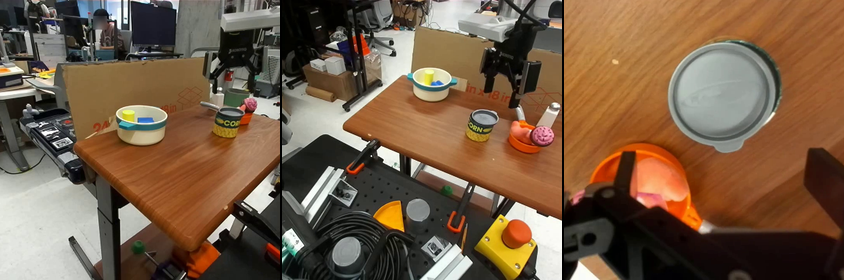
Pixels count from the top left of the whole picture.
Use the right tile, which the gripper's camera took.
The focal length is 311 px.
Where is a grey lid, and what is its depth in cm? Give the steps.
Location: (722, 94)
Opposite edges: (682, 131), (766, 53)
Span in pixels = sqrt((766 - 682)**2 + (131 - 53)**2) = 115 px
True span ~ 7.1 cm
Distance = focal length * true span / span in pixels = 311 * 7.1 / 115 = 19.2 cm
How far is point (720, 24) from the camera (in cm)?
23.9
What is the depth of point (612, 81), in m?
0.268
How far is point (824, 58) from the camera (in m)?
0.235
